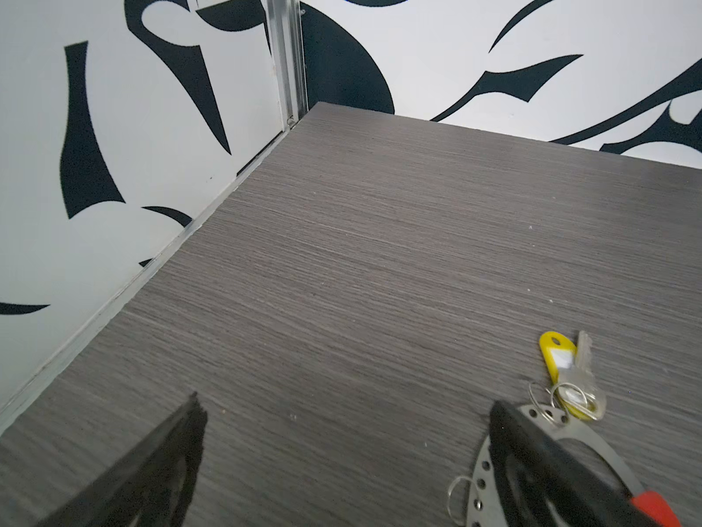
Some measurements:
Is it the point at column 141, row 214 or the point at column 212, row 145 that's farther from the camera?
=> point at column 212, row 145
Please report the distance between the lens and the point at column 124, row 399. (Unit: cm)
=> 16.9
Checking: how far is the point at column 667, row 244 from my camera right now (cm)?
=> 25.4
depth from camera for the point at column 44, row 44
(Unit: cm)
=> 18.2
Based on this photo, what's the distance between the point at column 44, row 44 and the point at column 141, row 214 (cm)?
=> 13.1
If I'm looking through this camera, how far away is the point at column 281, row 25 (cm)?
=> 37.7
